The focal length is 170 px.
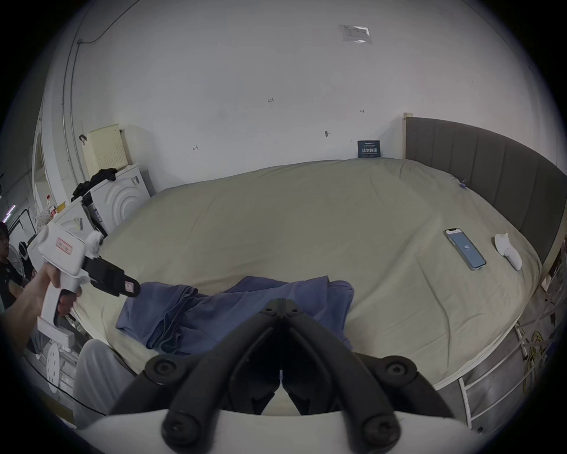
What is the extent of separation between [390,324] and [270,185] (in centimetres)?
68.7

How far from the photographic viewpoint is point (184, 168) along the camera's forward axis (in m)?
1.193

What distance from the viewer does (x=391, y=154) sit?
101.6 centimetres

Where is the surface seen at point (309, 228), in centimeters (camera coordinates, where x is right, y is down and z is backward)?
(6.5, 0.4, -42.2)

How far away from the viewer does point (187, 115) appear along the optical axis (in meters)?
0.949

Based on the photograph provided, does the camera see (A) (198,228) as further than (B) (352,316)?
Yes

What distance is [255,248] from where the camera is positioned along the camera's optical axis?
39.3cm

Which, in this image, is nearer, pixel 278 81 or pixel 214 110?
pixel 278 81

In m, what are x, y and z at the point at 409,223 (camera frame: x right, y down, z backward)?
(0.338, -0.012, -0.368)

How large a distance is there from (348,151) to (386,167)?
1.284ft

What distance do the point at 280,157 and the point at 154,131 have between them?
1.129 m

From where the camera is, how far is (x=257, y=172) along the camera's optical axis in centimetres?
101.7

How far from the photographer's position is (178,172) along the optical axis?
3.982 ft

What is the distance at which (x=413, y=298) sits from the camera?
8.47 inches

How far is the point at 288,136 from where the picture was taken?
3.400 ft

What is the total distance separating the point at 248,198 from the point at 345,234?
0.413m

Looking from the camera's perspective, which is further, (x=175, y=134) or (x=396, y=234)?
(x=175, y=134)
